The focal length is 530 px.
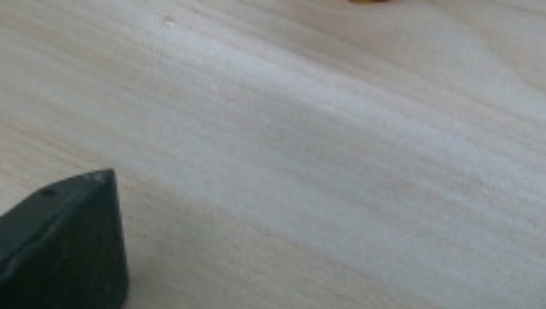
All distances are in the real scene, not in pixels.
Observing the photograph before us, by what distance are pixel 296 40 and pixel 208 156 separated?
3.5 centimetres

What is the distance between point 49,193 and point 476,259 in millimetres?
72

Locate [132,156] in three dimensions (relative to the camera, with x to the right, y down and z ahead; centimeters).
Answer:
(-2.8, 0.0, 11.3)

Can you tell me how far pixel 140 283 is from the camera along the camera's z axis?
0.100 meters

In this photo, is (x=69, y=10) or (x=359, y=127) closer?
(x=359, y=127)

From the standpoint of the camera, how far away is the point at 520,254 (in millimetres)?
94

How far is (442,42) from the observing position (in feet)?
0.388

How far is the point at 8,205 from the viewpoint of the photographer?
11.0 centimetres

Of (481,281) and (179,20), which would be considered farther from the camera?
(179,20)

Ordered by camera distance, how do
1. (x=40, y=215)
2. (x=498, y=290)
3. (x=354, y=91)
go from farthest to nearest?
(x=354, y=91)
(x=498, y=290)
(x=40, y=215)

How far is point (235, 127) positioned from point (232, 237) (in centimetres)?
2.4

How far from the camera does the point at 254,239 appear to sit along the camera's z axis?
0.102m

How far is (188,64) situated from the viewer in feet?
0.401

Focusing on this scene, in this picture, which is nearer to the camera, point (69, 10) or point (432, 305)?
point (432, 305)

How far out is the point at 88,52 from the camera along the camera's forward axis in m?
0.127

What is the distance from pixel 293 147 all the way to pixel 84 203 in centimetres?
4.7

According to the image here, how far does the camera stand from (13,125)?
0.391ft

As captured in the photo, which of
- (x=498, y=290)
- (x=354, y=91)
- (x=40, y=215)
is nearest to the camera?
(x=40, y=215)

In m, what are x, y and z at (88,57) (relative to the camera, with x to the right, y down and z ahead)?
(-0.041, -0.022, 0.126)

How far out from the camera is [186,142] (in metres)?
0.113

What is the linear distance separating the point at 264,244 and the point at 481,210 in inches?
1.66

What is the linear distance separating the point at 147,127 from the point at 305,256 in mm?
44

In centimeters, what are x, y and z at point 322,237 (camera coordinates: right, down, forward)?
(1.0, 1.6, 10.0)
